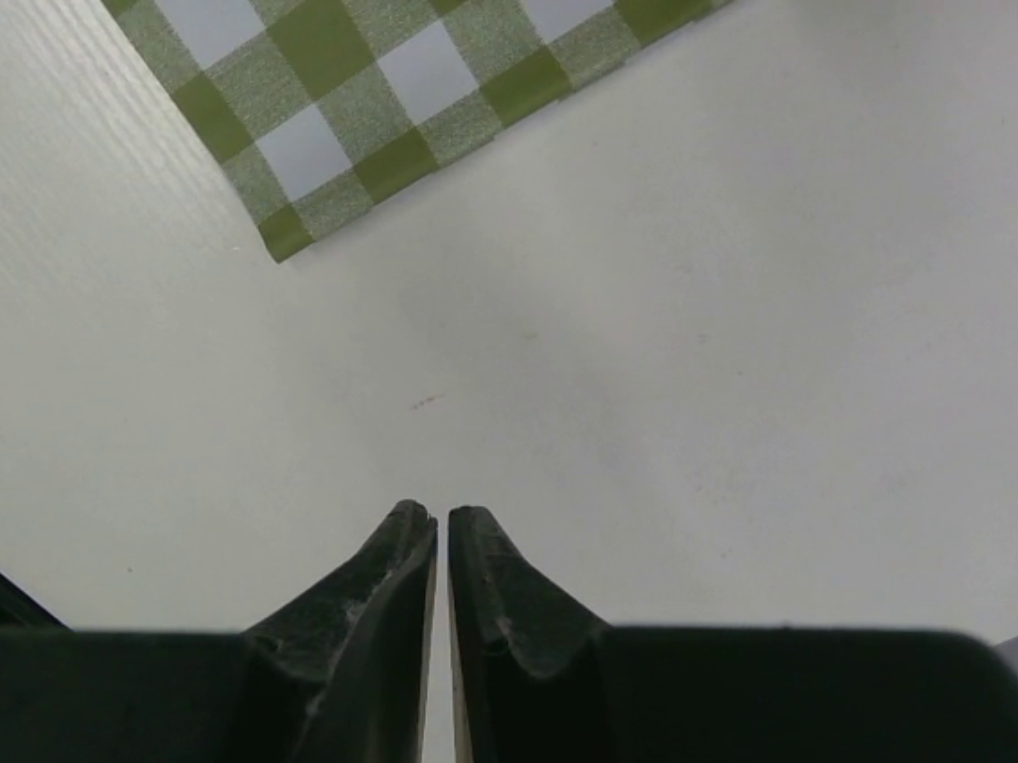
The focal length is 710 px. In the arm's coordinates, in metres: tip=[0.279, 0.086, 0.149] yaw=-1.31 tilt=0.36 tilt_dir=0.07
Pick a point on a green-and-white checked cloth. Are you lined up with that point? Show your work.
Green-and-white checked cloth: at (325, 103)
Spot straight below the gripper: (420, 296)
Gap right in the picture ≈ -0.030 m
Gap up in the picture ≈ 0.068 m
Picture right, in the arm's axes = (cos(yaw), sin(yaw)) = (cos(-1.31), sin(-1.31)) = (0.258, -0.966)
Picture up, in the arm's axes = (-sin(yaw), cos(yaw)) = (0.966, 0.258)
Move = gap right × picture right + gap up × picture up = -0.030 × (0.258, -0.966) + 0.068 × (0.966, 0.258) = (0.058, 0.047) m
Target = tip + move = (0.279, 0.086) + (0.058, 0.047) = (0.337, 0.133) m
Length of the move = √(0.058² + 0.047²) = 0.075 m
Lined up (within 0.02 m)? 0.075 ≥ 0.02, so no
